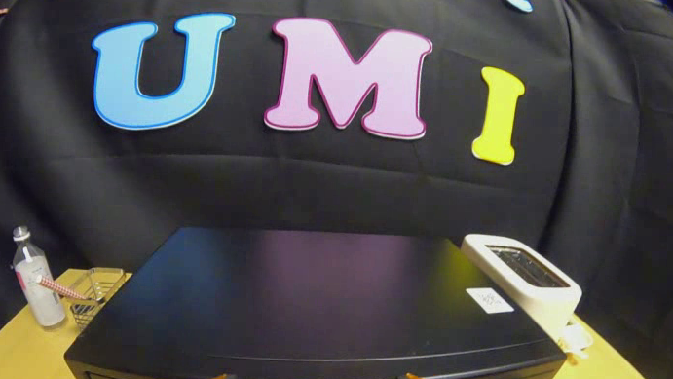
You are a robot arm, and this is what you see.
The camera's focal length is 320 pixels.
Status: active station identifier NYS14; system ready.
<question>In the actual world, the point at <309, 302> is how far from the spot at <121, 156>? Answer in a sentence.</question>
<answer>They're about 59.7 centimetres apart.</answer>
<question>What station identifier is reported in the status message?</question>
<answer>NYS14</answer>
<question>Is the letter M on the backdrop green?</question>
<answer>No, it is pink.</answer>
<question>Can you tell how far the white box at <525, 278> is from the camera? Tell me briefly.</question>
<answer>Maybe 34.3 centimetres.</answer>
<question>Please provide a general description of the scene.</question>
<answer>A large black object with a flat top occupies the centre of a yellowish surface, with a bottle and a small wire basket to its left and a white device to its right. Behind them hangs a dark cloth backdrop decorated with large, colourful letters.</answer>
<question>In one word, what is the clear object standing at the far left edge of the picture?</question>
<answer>Bottle</answer>
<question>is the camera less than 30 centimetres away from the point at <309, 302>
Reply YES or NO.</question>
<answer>YES</answer>
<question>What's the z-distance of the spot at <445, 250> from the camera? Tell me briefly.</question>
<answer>Estimated at 30.3 centimetres.</answer>
